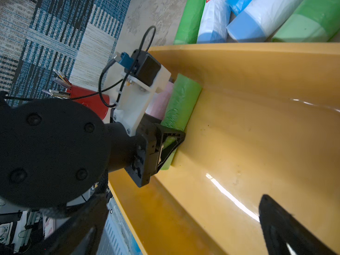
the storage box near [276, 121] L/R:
right
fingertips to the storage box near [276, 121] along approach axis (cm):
10.1
